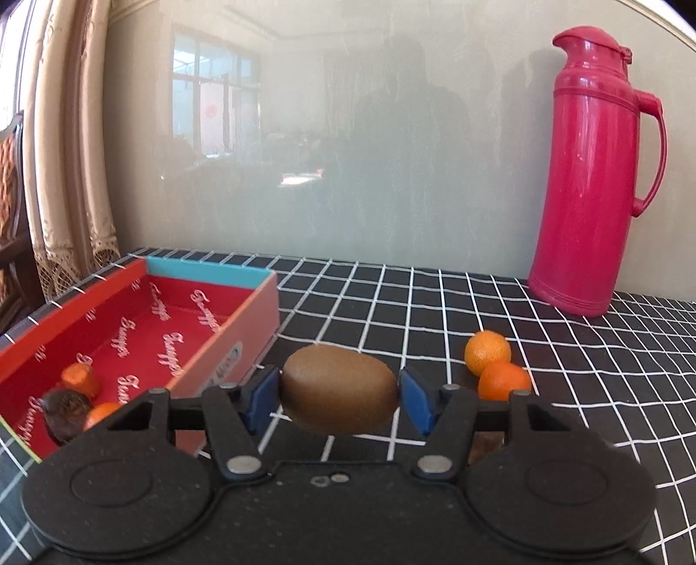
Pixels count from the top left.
the red box @ (x=65, y=330) z distance from camera ... 0.205 m
estimated depth of the brown kiwi @ (x=339, y=390) ... 0.115 m
the brown kiwi @ (x=339, y=390) to the tall pink thermos @ (x=596, y=174) straight line ... 0.373 m
camera range to the tall pink thermos @ (x=596, y=174) ... 0.265 m
the red box @ (x=65, y=330)–pixel (x=497, y=522) distance ... 0.313 m
